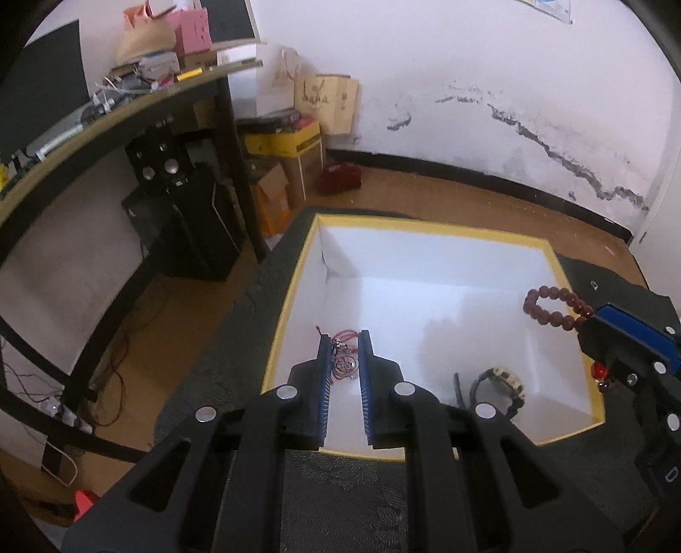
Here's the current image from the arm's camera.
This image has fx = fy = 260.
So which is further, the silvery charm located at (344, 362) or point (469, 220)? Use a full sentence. From the camera's viewpoint, the farther of the silvery charm located at (344, 362) and point (469, 220) is point (469, 220).
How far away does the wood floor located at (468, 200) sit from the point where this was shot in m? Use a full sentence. The camera sees the wood floor located at (468, 200) at a depth of 1.301 m.
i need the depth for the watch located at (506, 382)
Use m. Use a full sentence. In camera coordinates, the watch located at (506, 382) has a depth of 0.216 m.
